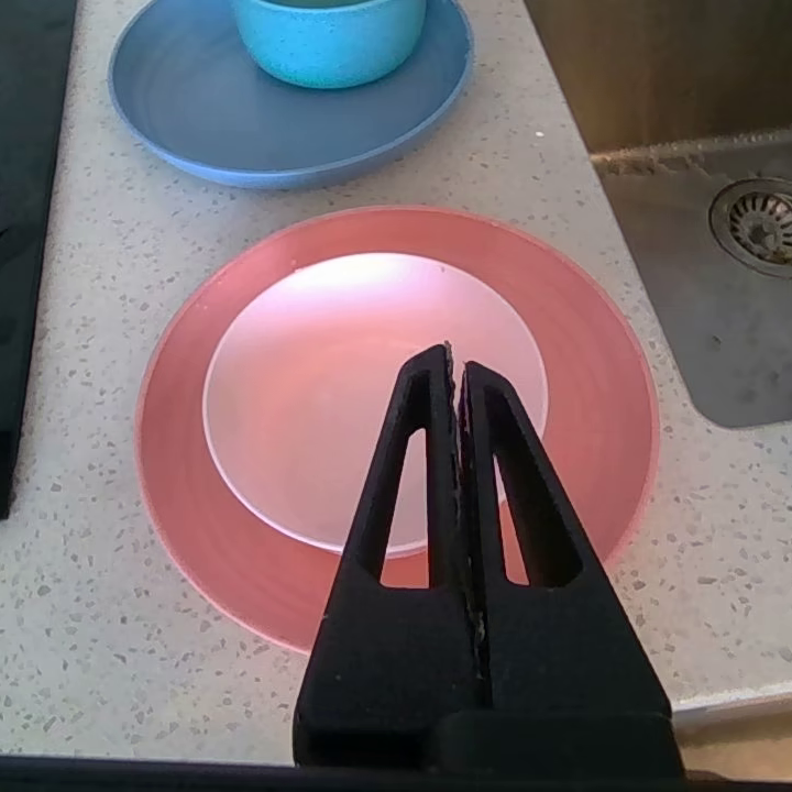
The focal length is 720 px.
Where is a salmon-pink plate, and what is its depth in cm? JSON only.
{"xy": [262, 573], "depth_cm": 23.4}
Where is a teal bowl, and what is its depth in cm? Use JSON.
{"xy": [330, 45], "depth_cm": 34.9}
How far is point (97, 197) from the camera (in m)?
0.360
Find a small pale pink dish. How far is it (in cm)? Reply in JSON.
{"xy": [316, 348], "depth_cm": 26.0}
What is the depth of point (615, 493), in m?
0.243
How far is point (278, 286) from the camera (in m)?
0.243
